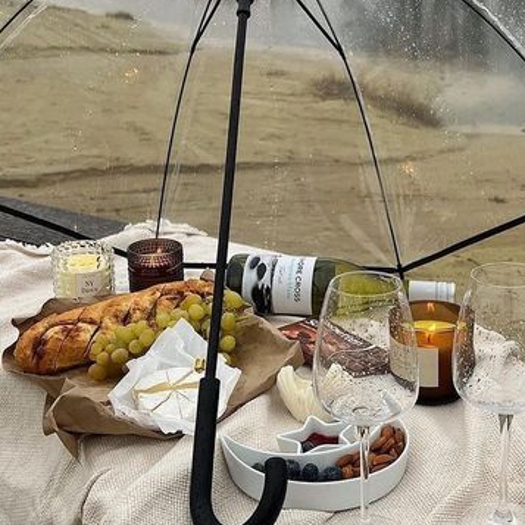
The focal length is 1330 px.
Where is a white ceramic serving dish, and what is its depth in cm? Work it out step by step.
Position in the image: (322, 459)
Endpoints: (227, 466), (402, 475)
Apparent size = √((402 - 227)² + (475 - 466)²) = 175 px
True size ≈ 15.7 cm
Depth = focal length × true size / apparent size = 1330 × 15.7 / 175 = 119.3 cm
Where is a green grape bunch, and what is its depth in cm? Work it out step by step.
Position in the image: (149, 333)
Endpoints: (90, 358), (247, 306)
Apparent size = √((247 - 90)² + (358 - 306)²) = 165 px
True size ≈ 17.0 cm
Depth = focal length × true size / apparent size = 1330 × 17.0 / 165 = 137.0 cm
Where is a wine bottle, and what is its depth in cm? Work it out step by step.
Position in the image: (303, 281)
Endpoints: (227, 278), (453, 290)
Apparent size = √((453 - 227)² + (290 - 278)²) = 226 px
True size ≈ 26.0 cm
Depth = focal length × true size / apparent size = 1330 × 26.0 / 226 = 153.0 cm
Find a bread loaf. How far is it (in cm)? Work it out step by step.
Position in the image: (93, 319)
Endpoints: (16, 359), (206, 281)
Apparent size = √((206 - 16)² + (359 - 281)²) = 205 px
True size ≈ 21.6 cm
Depth = focal length × true size / apparent size = 1330 × 21.6 / 205 = 140.1 cm
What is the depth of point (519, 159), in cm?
162.5
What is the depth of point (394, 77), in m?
1.654
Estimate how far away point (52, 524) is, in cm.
126.1
